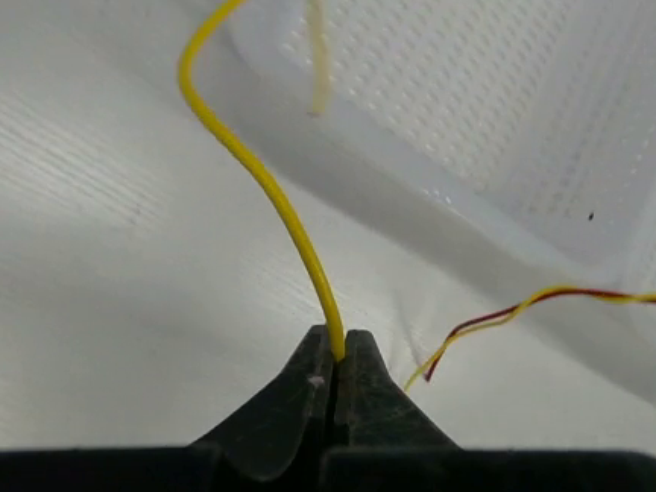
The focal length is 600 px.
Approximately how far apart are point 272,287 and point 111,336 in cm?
9.3

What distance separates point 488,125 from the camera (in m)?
0.407

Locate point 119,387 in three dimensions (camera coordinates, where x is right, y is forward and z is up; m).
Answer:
(-0.113, 0.327, -0.078)

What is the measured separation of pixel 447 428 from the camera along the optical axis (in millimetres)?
407

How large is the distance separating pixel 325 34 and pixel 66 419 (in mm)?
262

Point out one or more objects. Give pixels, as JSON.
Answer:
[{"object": "yellow cable", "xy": [255, 173]}]

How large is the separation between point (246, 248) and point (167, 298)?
53mm

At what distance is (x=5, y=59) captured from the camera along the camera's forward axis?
30.4 cm

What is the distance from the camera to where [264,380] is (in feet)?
1.173

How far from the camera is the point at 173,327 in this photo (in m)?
0.337

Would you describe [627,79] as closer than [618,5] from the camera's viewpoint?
Yes

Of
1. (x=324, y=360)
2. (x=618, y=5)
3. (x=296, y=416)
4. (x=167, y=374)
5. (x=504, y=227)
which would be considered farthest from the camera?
(x=618, y=5)

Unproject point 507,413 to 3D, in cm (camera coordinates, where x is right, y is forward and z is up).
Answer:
(13.3, 42.6, -12.4)

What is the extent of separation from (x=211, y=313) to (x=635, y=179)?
0.851 ft

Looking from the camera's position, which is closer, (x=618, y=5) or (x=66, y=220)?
(x=66, y=220)

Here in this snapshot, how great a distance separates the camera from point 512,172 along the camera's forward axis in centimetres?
41.1

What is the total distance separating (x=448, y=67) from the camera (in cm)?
39.4

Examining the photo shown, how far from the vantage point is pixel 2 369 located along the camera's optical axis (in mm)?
306
